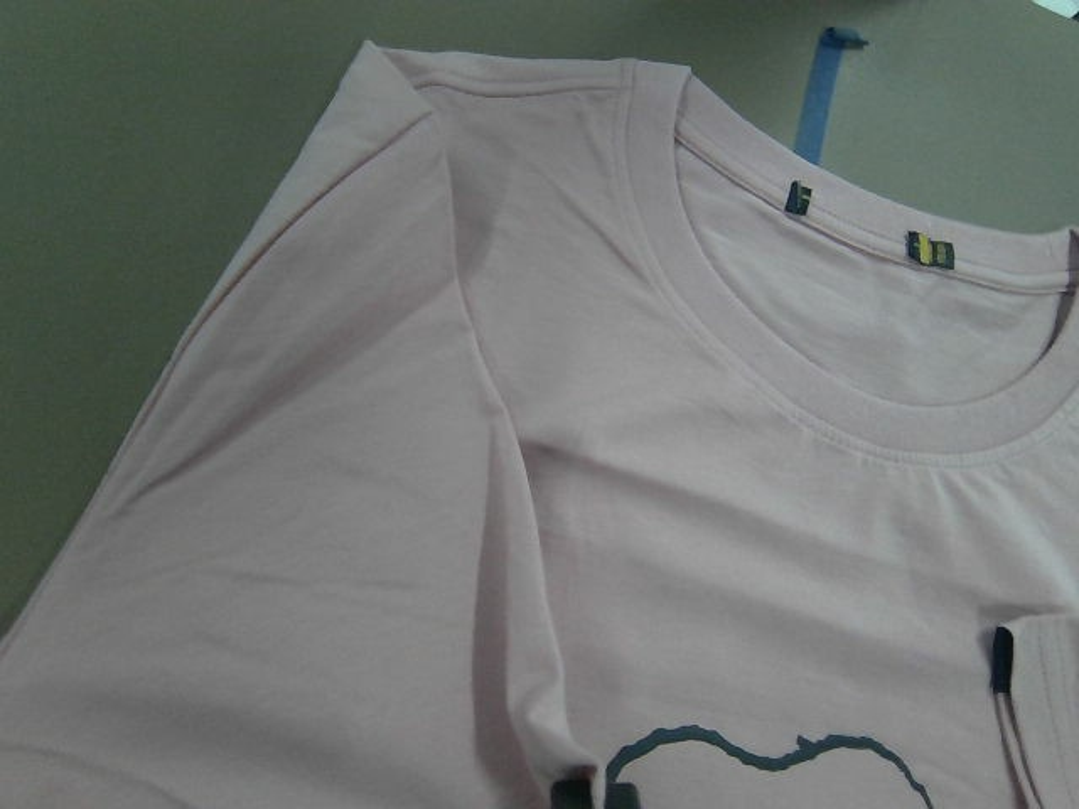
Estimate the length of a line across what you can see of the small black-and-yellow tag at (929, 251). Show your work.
Actual size ≈ 1.8 cm
Opposite edges: (907, 244), (954, 259)
Apparent size = √((954 − 907)² + (259 − 244)²) = 49 px
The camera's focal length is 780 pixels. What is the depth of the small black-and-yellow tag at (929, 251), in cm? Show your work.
Distance = focal length × actual size ÷ apparent size = 780 × 1.8 ÷ 49 = 28.7 cm
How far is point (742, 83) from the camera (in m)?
0.28
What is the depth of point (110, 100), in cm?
22.8
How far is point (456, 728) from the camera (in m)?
0.20
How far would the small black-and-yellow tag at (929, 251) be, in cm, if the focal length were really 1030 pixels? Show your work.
Distance = focal length × actual size ÷ apparent size = 1030 × 1.8 ÷ 49 = 37.8 cm
